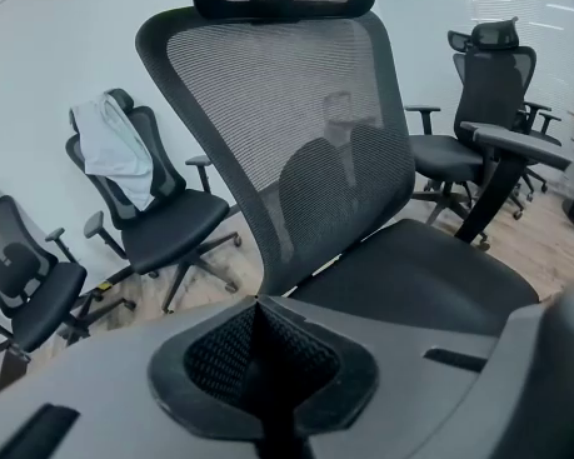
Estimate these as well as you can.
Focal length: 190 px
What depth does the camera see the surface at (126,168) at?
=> 27.8 in
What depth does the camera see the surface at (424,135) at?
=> 37.3 in
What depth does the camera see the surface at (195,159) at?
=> 33.4 in
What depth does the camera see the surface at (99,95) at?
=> 20.8 in
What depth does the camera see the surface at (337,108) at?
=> 11.7 in
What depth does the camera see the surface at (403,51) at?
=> 58.1 in
